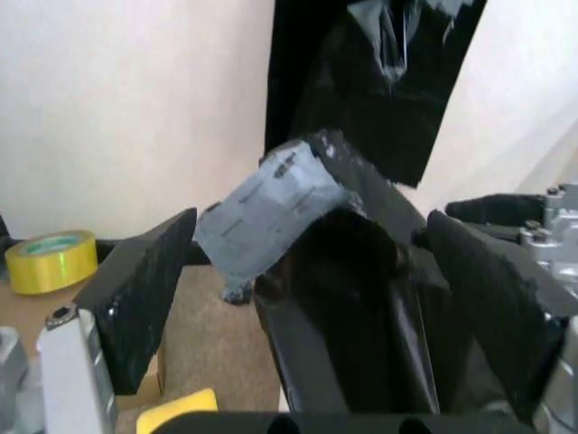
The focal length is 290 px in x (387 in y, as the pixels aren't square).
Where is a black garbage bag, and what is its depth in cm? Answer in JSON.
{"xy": [348, 62], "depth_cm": 36.9}
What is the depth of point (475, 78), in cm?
53.8
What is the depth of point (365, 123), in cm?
45.1
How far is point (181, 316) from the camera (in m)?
0.559
